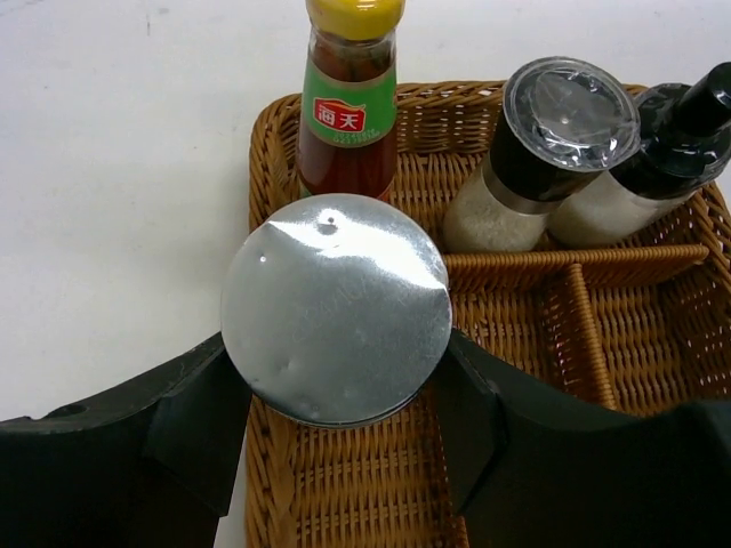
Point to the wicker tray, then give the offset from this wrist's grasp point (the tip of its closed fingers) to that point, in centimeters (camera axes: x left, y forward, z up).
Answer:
(640, 344), offset (-19.7, 14.9, -2.7)

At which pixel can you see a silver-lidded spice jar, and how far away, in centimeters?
[337, 309], 10.5 centimeters

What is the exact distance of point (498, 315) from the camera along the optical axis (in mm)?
300

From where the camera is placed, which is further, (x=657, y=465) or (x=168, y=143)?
(x=168, y=143)

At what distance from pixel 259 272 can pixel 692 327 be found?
303mm

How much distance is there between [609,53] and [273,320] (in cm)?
44.2

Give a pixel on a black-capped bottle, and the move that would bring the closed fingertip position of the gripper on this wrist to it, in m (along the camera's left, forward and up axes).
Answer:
(657,160), offset (-0.154, 0.070, 0.076)

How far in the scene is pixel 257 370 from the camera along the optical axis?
0.318 ft

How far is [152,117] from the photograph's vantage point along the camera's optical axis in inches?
13.90

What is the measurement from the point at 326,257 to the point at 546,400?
0.057m

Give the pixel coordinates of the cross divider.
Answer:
(571, 260)

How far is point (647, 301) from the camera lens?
1.016 feet

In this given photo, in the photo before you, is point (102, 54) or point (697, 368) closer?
point (697, 368)

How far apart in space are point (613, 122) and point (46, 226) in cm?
36.1

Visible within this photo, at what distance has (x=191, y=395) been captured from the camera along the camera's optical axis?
0.087m

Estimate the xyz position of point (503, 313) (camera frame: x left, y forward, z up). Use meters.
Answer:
(-0.099, 0.301, -0.022)

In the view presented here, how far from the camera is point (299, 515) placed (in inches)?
9.97

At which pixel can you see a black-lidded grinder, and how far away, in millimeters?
(537, 150), 191 millimeters

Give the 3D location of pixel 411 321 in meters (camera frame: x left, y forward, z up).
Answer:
(-0.013, 0.106, -0.010)

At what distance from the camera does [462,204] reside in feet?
0.926

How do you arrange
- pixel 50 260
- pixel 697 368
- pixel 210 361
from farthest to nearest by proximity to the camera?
1. pixel 50 260
2. pixel 697 368
3. pixel 210 361

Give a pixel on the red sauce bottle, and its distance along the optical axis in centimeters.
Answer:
(348, 103), 17.2 centimeters

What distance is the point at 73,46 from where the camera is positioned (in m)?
0.374
